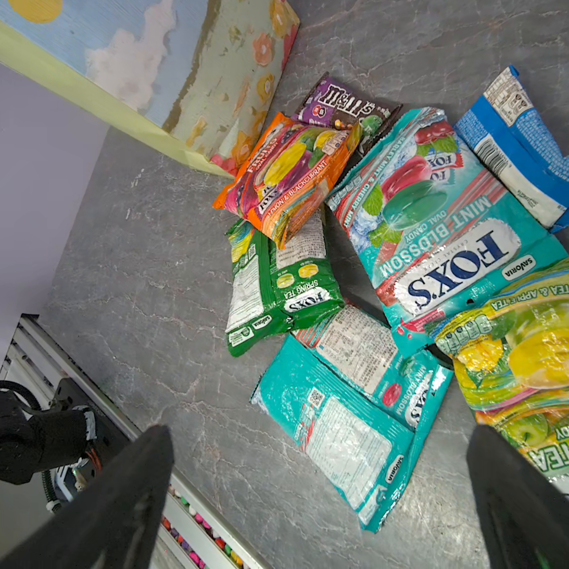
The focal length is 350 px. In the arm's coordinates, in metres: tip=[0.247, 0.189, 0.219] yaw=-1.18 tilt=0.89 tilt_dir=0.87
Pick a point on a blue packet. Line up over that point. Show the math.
Blue packet: at (554, 184)
Spot straight below the gripper: (452, 396)
Offset right in the picture ≈ 0.084 m
Offset up in the picture ≈ 0.133 m
Picture right, in the arm's axes = (cos(yaw), sin(yaw)) = (cos(-1.18), sin(-1.18)) = (0.381, -0.925)
Picture up, in the arm's axes = (-sin(yaw), cos(yaw)) = (0.925, 0.381)
Move = offset right × picture right + offset up × picture up = 0.084 × (0.381, -0.925) + 0.133 × (0.925, 0.381) = (0.155, -0.027) m
Goal = tip + move = (0.247, 0.189) + (0.155, -0.027) = (0.402, 0.162) m
Length of the move = √(0.155² + (-0.027)²) = 0.157 m
Lined up already (within 0.02 m)? 0.157 ≥ 0.02, so no
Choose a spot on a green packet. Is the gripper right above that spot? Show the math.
Green packet: at (287, 292)
Spot straight below the gripper: (452, 396)
Offset right in the picture ≈ -0.122 m
Offset up in the picture ≈ 0.076 m
Picture right, in the arm's axes = (cos(yaw), sin(yaw)) = (cos(-1.18), sin(-1.18)) = (0.381, -0.925)
Picture up, in the arm's axes = (-sin(yaw), cos(yaw)) = (0.925, 0.381)
Move = offset right × picture right + offset up × picture up = -0.122 × (0.381, -0.925) + 0.076 × (0.925, 0.381) = (0.024, 0.142) m
Goal = tip + move = (0.247, 0.189) + (0.024, 0.142) = (0.271, 0.331) m
Length of the move = √(0.024² + 0.142²) = 0.144 m
Lined up (within 0.02 m)? 0.144 ≥ 0.02, so no
